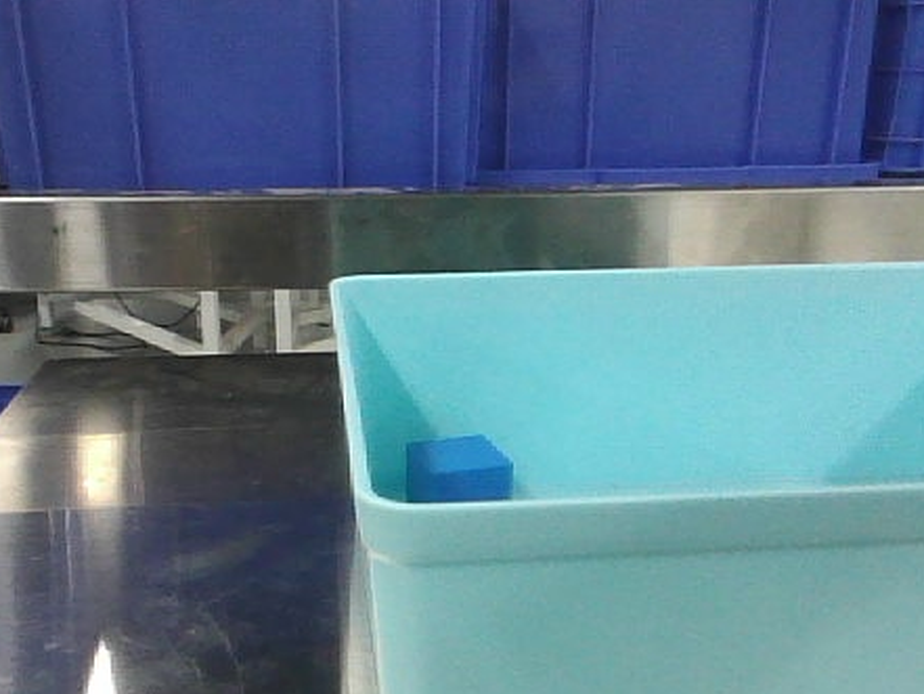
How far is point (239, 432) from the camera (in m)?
0.705
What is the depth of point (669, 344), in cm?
45.7
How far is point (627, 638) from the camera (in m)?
0.245
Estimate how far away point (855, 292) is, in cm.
46.2
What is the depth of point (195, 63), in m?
0.697
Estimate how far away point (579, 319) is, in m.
0.451
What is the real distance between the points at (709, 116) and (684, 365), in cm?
47.2
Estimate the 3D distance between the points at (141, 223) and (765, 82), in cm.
51.8
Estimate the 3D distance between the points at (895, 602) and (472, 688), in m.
0.105
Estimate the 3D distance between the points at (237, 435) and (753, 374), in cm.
36.3
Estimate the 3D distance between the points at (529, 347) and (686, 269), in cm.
7.7
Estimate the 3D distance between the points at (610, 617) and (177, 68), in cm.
59.2
